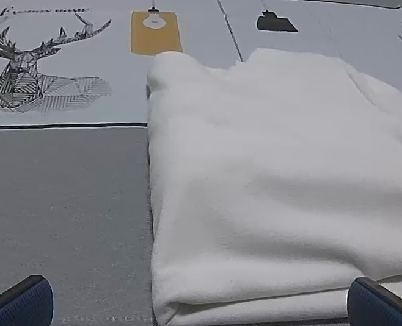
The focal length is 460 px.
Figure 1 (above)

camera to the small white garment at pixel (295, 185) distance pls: 0.302 meters
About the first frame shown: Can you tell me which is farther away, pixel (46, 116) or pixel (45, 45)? pixel (45, 45)
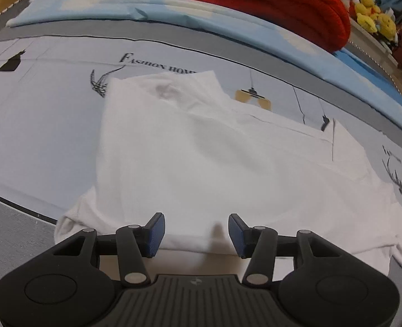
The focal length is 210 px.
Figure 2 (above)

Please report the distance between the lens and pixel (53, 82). 0.235 meters
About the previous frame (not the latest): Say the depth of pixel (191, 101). 0.364 meters
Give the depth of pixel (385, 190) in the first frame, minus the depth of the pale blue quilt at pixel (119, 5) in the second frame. -0.051 meters
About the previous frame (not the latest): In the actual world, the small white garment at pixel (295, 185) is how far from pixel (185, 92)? 0.129 meters
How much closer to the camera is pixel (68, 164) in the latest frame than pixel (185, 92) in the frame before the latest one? 0.183 meters
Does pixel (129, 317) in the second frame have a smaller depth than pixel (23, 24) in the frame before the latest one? yes
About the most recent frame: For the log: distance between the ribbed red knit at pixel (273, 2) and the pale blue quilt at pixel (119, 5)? 0.421 meters
